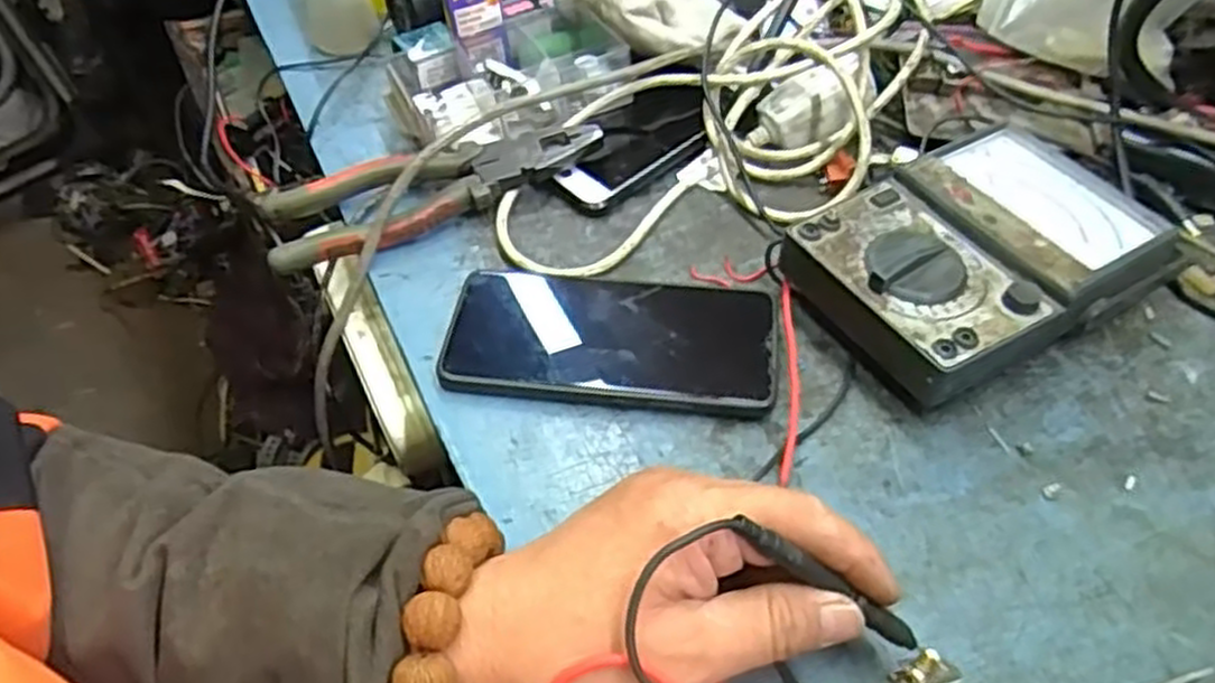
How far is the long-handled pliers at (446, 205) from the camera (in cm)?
50.2
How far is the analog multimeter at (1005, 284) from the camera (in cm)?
44.2
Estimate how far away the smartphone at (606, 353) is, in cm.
43.5
